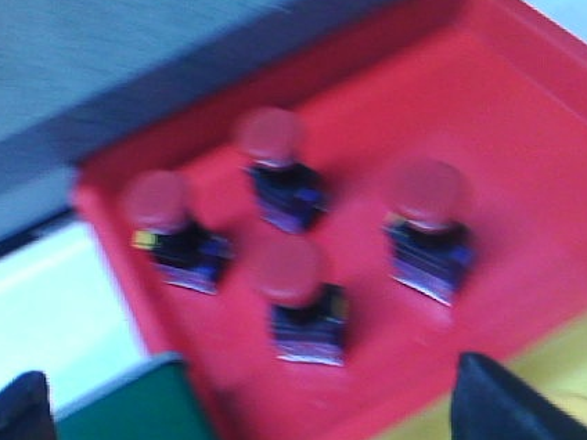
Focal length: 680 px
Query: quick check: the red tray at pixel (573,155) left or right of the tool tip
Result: Right
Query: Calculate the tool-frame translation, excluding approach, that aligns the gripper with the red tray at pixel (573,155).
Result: Right: 7.6 inches, down: 1.3 inches
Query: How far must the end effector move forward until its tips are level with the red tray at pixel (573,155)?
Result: 12.1 inches
